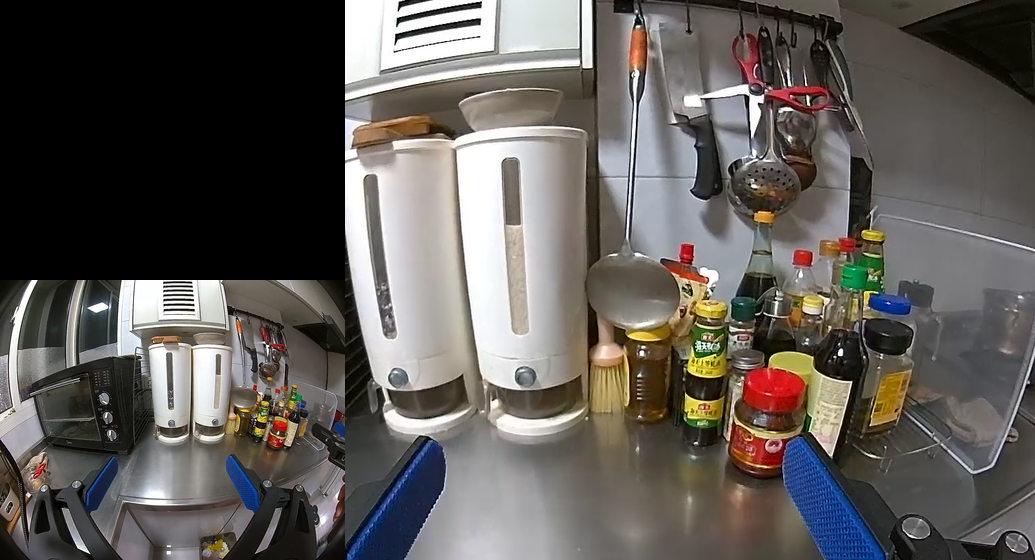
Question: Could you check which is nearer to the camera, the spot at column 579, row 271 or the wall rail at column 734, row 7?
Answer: The spot at column 579, row 271.

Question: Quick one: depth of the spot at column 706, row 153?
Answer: Approximately 61.7 centimeters.

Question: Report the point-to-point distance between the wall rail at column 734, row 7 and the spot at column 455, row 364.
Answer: Approximately 69.9 centimeters.

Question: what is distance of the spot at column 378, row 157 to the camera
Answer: Approximately 36.9 centimeters.

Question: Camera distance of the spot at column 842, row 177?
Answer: Approximately 71.9 centimeters.

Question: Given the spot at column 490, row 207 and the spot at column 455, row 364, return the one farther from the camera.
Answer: The spot at column 455, row 364.

